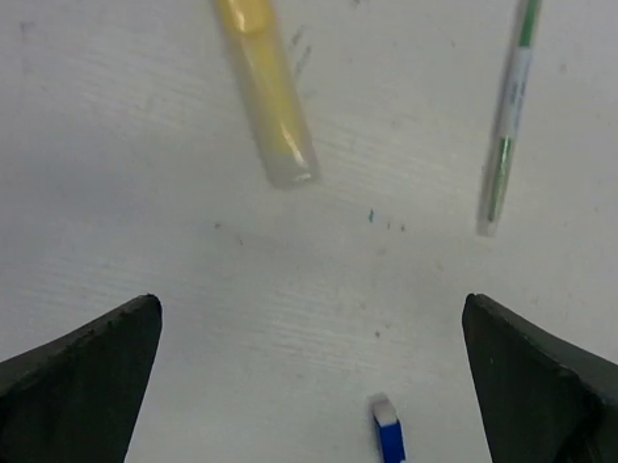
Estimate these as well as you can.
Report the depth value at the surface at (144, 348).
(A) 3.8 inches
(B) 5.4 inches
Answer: B
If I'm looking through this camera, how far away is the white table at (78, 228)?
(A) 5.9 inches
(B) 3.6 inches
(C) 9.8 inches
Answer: C
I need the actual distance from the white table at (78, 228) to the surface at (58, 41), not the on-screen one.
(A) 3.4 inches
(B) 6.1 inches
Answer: A
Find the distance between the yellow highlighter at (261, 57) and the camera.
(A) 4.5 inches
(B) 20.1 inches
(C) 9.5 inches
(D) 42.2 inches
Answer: C
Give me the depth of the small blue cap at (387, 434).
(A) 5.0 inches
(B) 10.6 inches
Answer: B
